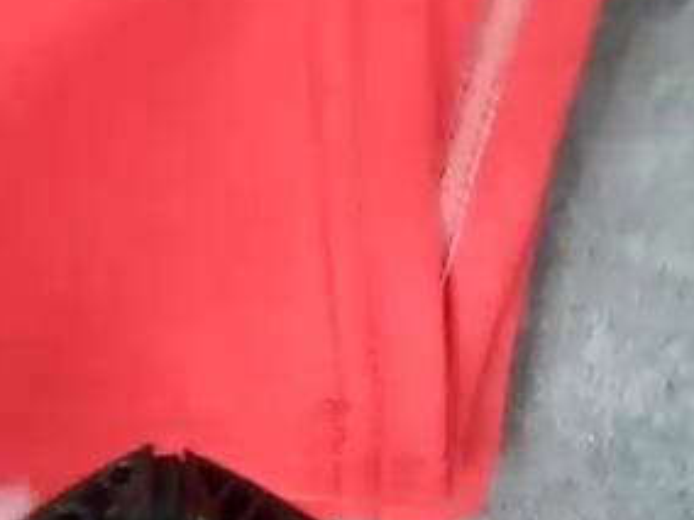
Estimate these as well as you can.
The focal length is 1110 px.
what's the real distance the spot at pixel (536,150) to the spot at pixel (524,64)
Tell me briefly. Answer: approx 0.015m
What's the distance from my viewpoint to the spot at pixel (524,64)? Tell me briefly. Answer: I'd estimate 0.190m.
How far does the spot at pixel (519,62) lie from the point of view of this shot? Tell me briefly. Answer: The spot at pixel (519,62) sits about 0.190m away.
